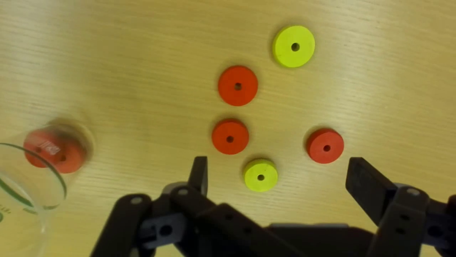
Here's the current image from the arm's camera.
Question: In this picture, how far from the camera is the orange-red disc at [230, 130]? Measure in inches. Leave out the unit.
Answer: 10.1

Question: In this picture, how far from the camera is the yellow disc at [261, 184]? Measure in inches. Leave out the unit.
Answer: 11.0

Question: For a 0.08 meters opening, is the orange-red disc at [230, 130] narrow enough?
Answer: Yes

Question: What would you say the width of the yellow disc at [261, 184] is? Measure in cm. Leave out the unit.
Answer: 3.6

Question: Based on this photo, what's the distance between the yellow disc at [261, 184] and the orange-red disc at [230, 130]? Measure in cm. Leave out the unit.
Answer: 7.0

